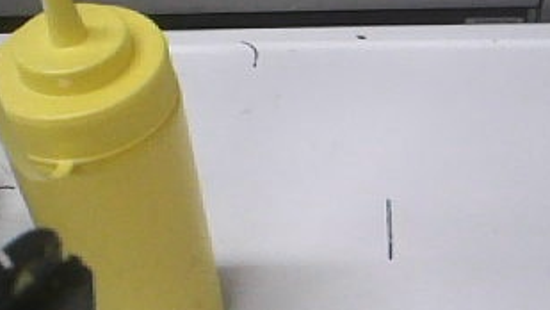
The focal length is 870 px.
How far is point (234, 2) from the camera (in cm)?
56.7
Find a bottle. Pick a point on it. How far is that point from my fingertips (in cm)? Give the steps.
Where the fingertips would meet: pixel (375, 286), depth ≈ 11.7 cm
Bottle: pixel (82, 100), depth ≈ 27.9 cm
Ahead = object depth - fingertip depth = 27.9 - 11.7 = 16.2 cm
Right of the fingertips ≈ -8.8 cm
Down from the fingertips ≈ -1.4 cm
Distance = sqrt(ahead^2 + right^2 + down^2) = sqrt(16.2^2 + (-8.8)^2 + (-1.4)^2) = 18.5 cm
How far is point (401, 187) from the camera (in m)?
0.46
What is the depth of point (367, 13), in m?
0.57
